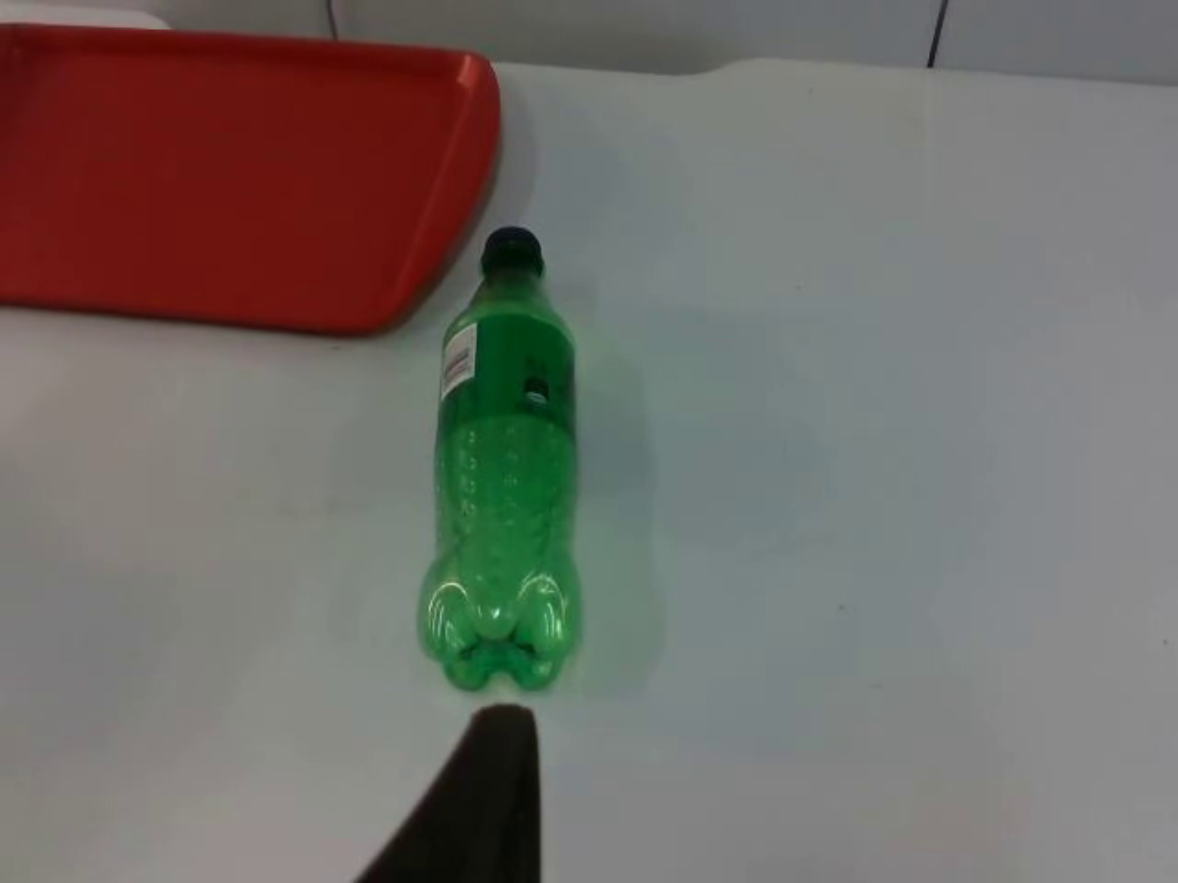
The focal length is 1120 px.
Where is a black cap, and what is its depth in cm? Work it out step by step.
Pixel: (512, 249)
Endpoints: (485, 251), (540, 251)
Size in pixels = 540 - 485 = 55 px
True size: about 2.7 cm
Depth = focal length * true size / size in pixels = 1120 * 2.7 / 55 = 55.0 cm
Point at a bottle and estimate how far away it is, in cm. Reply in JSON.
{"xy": [501, 593], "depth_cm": 40.7}
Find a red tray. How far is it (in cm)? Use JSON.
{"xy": [267, 183], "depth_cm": 64.5}
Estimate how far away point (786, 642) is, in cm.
45.2
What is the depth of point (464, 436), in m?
0.45
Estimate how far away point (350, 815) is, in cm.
40.8
